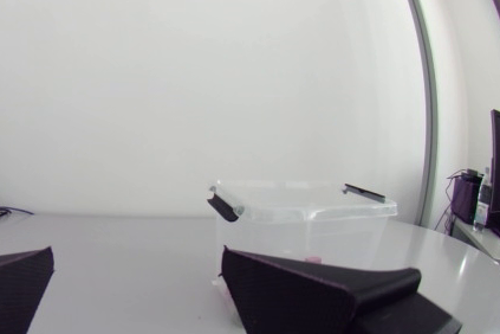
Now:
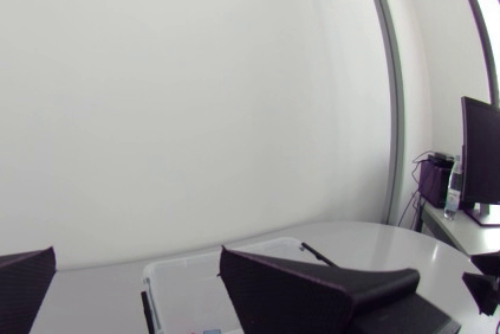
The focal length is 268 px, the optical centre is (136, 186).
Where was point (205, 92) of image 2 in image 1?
[261, 74]
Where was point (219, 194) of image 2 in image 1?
[267, 167]
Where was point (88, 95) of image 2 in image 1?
[161, 59]
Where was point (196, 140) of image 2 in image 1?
[251, 113]
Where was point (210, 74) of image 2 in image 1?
[267, 59]
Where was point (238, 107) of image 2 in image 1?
[289, 91]
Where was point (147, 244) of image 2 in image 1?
[197, 204]
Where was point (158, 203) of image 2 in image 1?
[213, 164]
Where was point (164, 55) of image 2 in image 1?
[229, 37]
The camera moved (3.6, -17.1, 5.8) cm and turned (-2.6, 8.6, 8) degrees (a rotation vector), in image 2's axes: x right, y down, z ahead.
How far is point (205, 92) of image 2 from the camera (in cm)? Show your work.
In image 1: (261, 74)
Lens distortion: too large to triangulate
Estimated depth ≈ 70.1 cm
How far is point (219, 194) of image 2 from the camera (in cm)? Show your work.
In image 1: (267, 167)
Lens distortion: too large to triangulate
Estimated depth ≈ 77.8 cm
